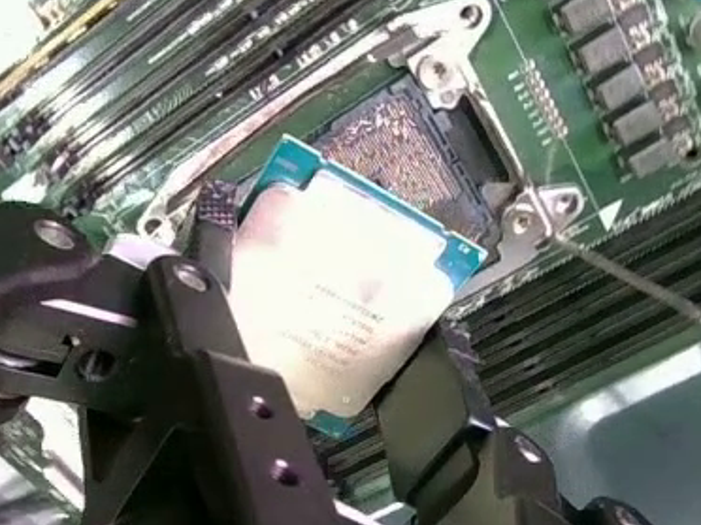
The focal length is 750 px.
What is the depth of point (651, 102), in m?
0.176
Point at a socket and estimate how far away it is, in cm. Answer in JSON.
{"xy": [409, 138], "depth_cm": 18.5}
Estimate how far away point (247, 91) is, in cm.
18.0
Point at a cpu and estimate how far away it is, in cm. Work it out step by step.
Location: (353, 285)
Edge pixels: (234, 237), (418, 345)
Size in the image = √((418 - 234)² + (345 - 237)²) = 213 px
Physical size ≈ 4.2 cm
Depth = focal length × physical size / size in the image = 750 × 4.2 / 213 = 14.8 cm
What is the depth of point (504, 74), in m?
0.179
